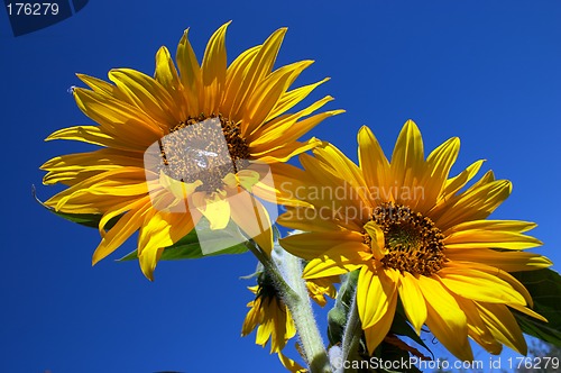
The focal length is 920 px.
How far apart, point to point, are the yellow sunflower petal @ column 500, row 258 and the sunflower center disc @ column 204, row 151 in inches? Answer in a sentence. They're about 6.9 inches apart.
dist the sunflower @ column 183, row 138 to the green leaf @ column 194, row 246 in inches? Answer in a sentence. That's roughly 2.5 inches.
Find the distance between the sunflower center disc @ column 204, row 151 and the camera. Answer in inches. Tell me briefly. Around 20.4 inches.
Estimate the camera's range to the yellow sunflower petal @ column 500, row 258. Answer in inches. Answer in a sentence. The depth is 19.6 inches.
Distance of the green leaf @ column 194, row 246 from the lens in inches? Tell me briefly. 21.1 inches.
